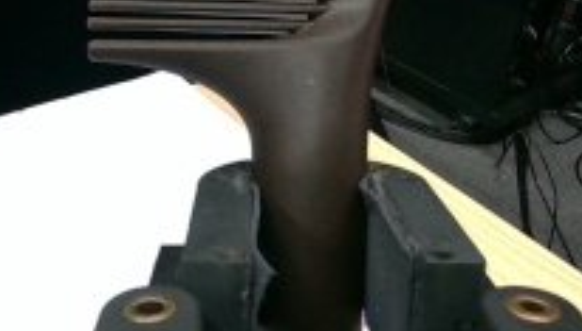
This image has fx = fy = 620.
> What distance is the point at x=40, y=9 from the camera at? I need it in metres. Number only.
0.444
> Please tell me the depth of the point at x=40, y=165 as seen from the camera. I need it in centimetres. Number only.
37.5
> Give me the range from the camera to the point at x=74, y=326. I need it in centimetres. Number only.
28.1
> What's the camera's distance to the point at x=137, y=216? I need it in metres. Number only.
0.345
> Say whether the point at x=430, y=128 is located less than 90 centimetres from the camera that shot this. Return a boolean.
false
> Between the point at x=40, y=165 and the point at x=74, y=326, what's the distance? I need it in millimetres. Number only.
133
